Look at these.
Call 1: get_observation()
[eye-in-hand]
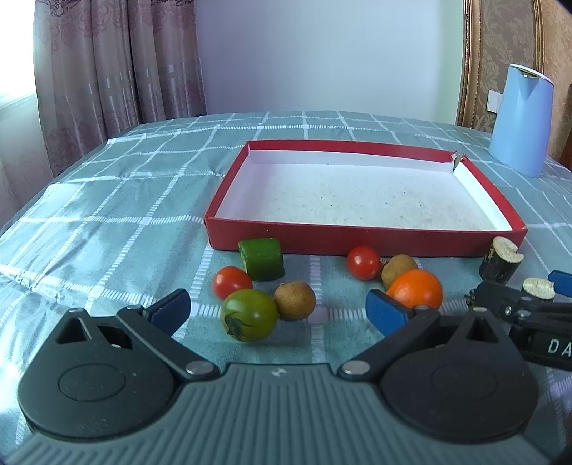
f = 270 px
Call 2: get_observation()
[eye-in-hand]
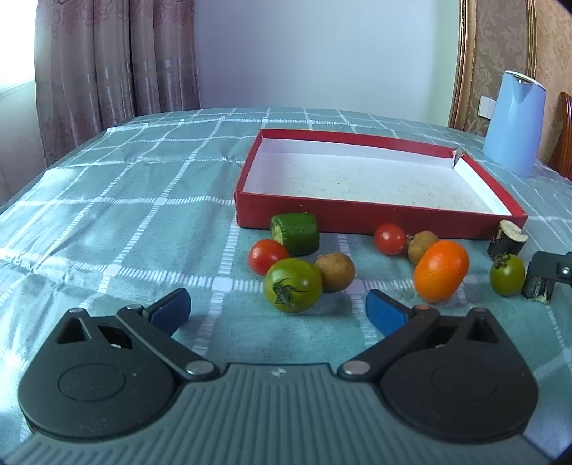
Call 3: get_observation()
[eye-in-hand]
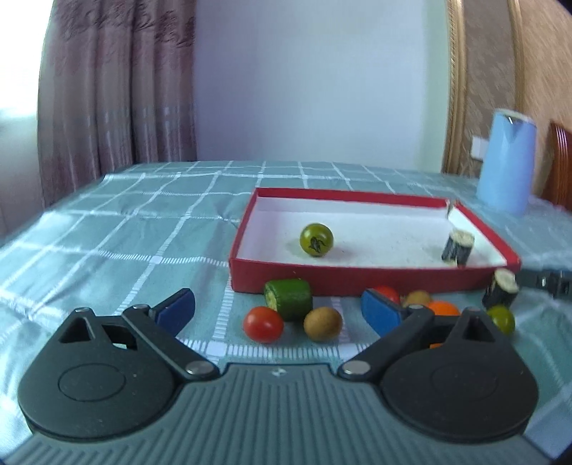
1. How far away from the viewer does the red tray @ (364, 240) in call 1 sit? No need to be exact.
198 mm.
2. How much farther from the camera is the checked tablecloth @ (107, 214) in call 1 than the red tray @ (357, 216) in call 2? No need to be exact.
73 mm.
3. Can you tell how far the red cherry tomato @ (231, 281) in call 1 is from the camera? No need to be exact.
174 mm.
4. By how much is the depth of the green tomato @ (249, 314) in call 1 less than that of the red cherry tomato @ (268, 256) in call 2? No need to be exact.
30 mm.
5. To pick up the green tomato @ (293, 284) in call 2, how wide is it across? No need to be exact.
34 mm.
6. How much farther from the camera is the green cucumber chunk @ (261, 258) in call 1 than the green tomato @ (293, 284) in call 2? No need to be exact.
39 mm.
